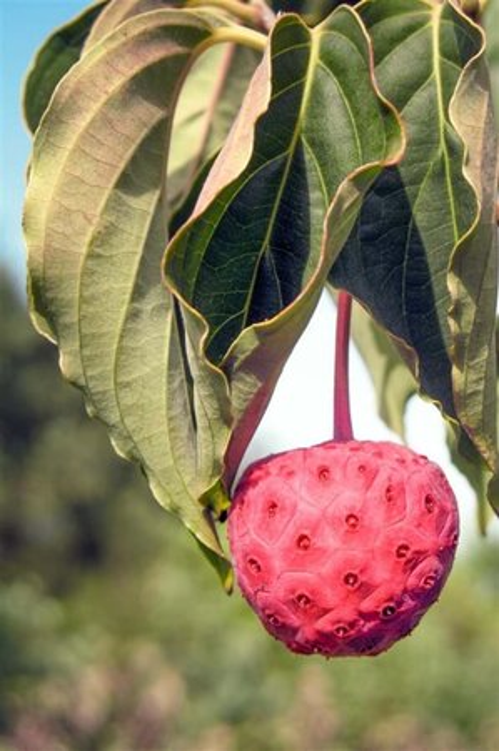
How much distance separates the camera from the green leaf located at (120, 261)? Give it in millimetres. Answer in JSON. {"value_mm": 263}
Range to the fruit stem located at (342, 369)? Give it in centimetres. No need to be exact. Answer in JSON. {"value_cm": 28}
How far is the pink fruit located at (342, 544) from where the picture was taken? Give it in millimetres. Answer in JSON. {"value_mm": 255}
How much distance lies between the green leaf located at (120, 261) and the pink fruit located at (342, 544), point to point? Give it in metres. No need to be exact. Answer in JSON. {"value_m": 0.04}
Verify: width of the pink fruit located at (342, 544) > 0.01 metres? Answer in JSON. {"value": true}
